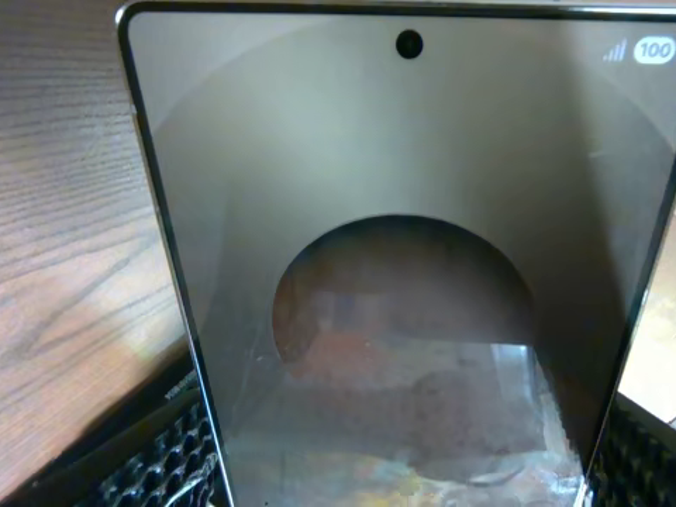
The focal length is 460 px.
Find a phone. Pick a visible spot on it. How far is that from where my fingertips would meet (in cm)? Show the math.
Where the fingertips would meet: pixel (399, 416), depth ≈ 9.5 cm
Phone: pixel (417, 155), depth ≈ 6.8 cm
Ahead = object depth - fingertip depth = 6.8 - 9.5 = -2.7 cm
Right of the fingertips ≈ 0.3 cm
Down from the fingertips ≈ -4.8 cm
Total distance = √(ahead² + right² + down²) = √((-2.7)² + 0.3² + (-4.8)²) = 5.5 cm
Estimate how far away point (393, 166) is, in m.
0.069
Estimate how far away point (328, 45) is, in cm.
6.2
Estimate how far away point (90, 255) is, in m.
0.249
